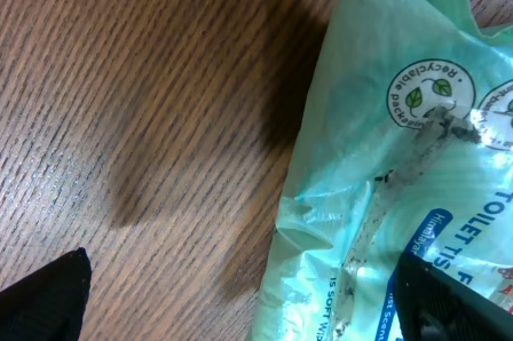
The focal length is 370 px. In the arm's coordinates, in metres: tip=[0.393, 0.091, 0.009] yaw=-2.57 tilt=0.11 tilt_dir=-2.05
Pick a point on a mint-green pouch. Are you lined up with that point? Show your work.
Mint-green pouch: at (480, 197)
Going straight down, the gripper lands at: (234, 217)
Error right in the picture ≈ 0.055 m
Error up in the picture ≈ 0.022 m
Picture right, in the arm's axes = (cos(yaw), sin(yaw)) = (cos(-2.57), sin(-2.57)) = (-0.841, -0.541)
Picture up, in the arm's axes = (-sin(yaw), cos(yaw)) = (0.541, -0.841)
Move = error right × picture right + error up × picture up = 0.055 × (-0.841, -0.541) + 0.022 × (0.541, -0.841) = (-0.034, -0.048) m
Goal = tip + move = (0.393, 0.091) + (-0.034, -0.048) = (0.359, 0.043) m
Distance to move = √((-0.034)² + (-0.048)²) = 0.059 m
Lined up (within 0.02 m)? 0.059 ≥ 0.02, so no
